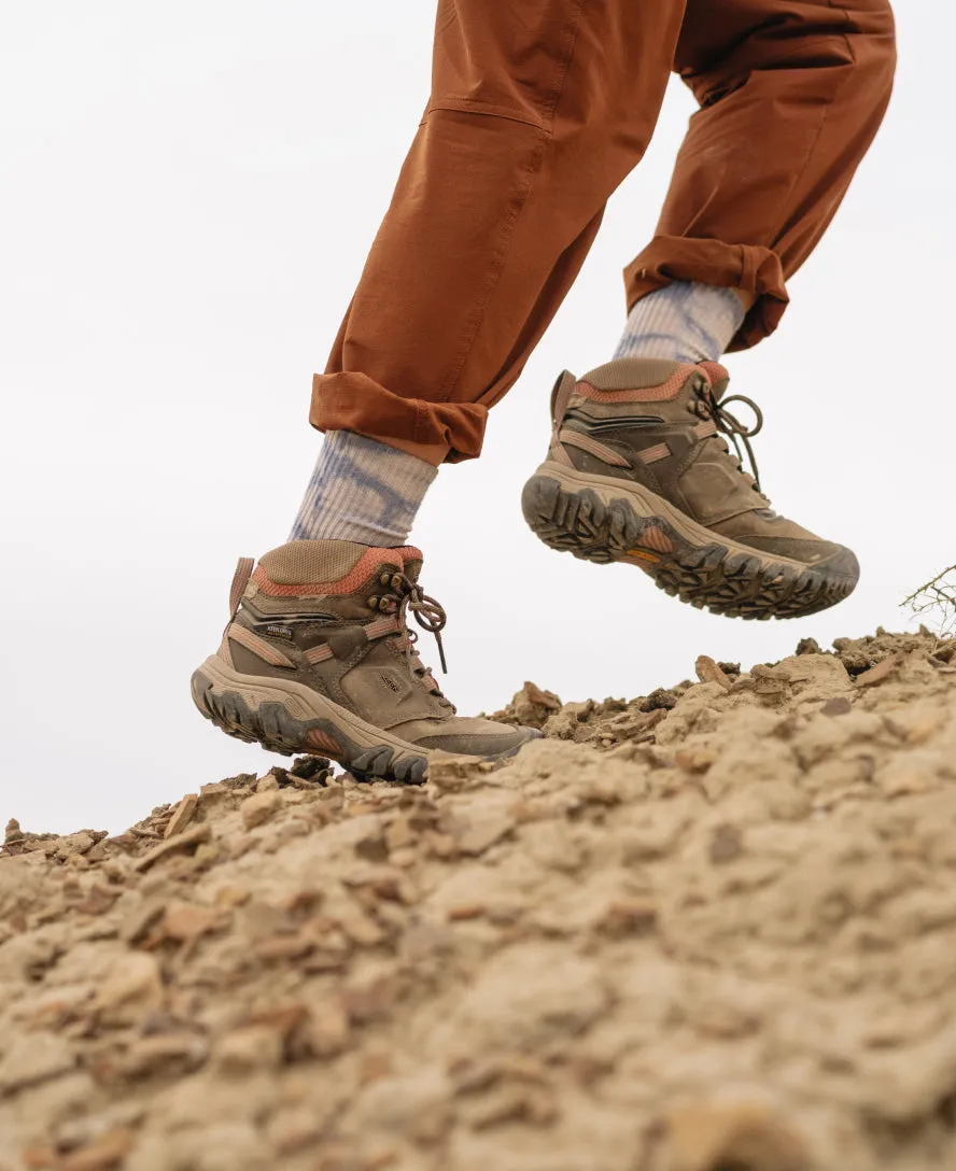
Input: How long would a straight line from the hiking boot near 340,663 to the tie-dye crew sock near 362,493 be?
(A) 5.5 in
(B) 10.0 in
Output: (A) 5.5 in
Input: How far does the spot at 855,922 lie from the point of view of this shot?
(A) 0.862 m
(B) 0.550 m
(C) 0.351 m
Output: (A) 0.862 m
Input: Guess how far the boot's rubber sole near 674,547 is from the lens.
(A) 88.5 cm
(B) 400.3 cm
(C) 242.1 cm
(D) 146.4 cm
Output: (D) 146.4 cm
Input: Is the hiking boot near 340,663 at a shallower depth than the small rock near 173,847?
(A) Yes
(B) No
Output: (B) No
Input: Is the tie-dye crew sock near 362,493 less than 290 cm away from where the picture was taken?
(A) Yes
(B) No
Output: (A) Yes
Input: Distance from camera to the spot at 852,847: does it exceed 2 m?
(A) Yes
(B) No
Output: (B) No
